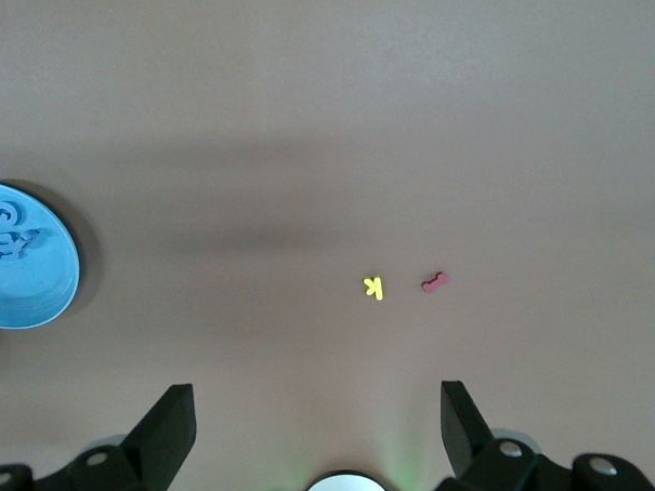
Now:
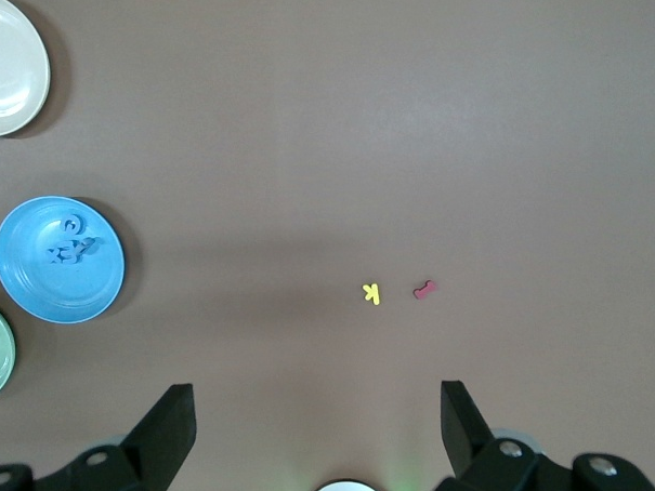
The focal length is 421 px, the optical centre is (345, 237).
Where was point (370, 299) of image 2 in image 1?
[372, 293]
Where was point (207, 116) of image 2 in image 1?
[165, 75]
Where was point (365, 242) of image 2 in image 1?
[367, 231]
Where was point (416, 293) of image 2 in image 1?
[424, 287]
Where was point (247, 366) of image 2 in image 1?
[233, 365]
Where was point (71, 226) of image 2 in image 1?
[6, 216]
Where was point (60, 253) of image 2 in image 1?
out of view
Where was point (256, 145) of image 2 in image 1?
[230, 113]
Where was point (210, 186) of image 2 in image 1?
[176, 165]
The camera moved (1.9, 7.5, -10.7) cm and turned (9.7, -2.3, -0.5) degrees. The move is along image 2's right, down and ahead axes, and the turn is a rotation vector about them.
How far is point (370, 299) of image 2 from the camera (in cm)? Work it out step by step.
Match in image 1: (372, 293)
Lens distortion: small
Without the rotation = (372, 293) rotated by (-9.7, 2.3, 0.5) degrees = (390, 369)
Parallax in y = 369 - 299 = 70 px
Pixels from centre = 369 - 237 = 132 px
Depth = (focal length · move down - pixels from centre · move ahead) / parallax = (421 · 7.5 - 132 · (-10.7)) / 70 = (3157.5 - (-1412.4)) / 70 = 4569.9 / 70 = 65.3 cm
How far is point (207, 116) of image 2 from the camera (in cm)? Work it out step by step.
Match in image 1: (165, 75)
Lens distortion: small
Without the rotation = (165, 75) rotated by (-9.7, 2.3, 0.5) degrees = (194, 153)
Parallax in y = 153 - 116 = 37 px
Pixels from centre = 153 - 237 = -84 px
Depth = (focal length · move down - pixels from centre · move ahead) / parallax = (421 · 7.5 - (-84) · (-10.7)) / 37 = (3157.5 - 898.8) / 37 = 2258.7 / 37 = 61.0 cm
